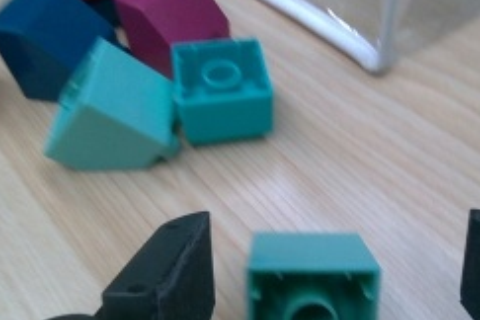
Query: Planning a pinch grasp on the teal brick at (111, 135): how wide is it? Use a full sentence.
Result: A grasp on the teal brick at (111, 135) requires a jaw opening of about 0.045 meters.
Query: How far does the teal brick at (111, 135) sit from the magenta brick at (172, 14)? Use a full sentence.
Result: The distance of the magenta brick at (172, 14) from the teal brick at (111, 135) is about 0.057 meters.
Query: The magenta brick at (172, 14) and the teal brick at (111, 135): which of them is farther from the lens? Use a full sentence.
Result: Seen from the camera, of the magenta brick at (172, 14) and the teal brick at (111, 135) the further one is the magenta brick.
